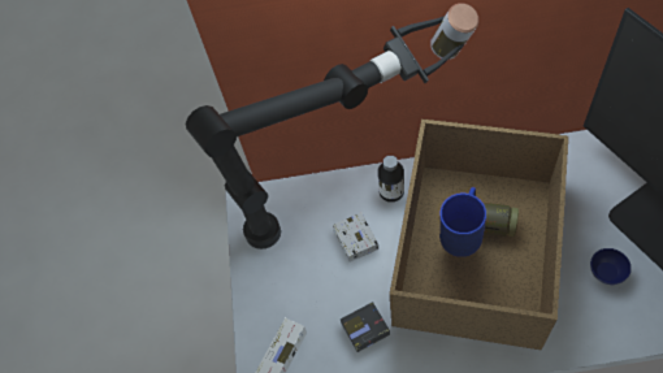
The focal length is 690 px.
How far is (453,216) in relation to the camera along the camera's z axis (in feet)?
4.633

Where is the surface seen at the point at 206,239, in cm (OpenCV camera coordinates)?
(-45.3, 19.4, 250.4)

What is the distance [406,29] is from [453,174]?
0.349 m

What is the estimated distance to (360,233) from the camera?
58.12 inches

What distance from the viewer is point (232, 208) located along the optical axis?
5.167 ft

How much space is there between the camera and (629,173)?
1.516 metres

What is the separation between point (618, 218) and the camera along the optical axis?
1449 millimetres

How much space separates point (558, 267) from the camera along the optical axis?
1236mm

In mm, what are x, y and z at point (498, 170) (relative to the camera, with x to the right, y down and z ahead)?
(373, -35, 1525)

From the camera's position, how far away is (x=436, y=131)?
1.454 metres

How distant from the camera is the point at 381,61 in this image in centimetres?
136.8

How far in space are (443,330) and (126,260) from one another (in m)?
1.495

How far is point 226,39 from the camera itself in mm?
1700

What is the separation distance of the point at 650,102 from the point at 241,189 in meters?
0.789

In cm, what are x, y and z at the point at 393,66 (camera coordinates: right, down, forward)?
(12.3, -23.6, 137.4)
